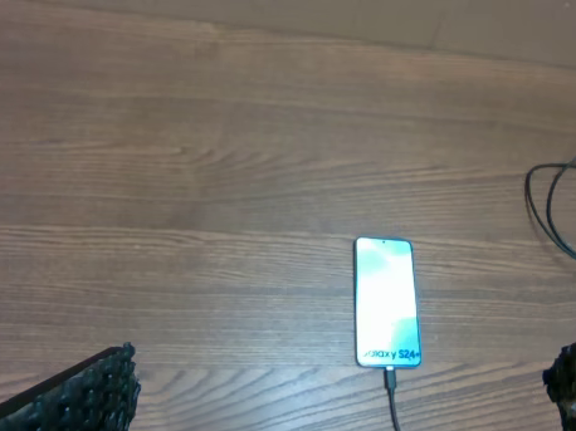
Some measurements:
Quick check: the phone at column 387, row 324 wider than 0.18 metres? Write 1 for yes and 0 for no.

0

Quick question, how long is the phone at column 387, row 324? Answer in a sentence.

The true length of the phone at column 387, row 324, not its pixel size, is 0.158 metres.

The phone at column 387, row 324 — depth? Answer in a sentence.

The estimated depth of the phone at column 387, row 324 from the camera is 0.480 metres.

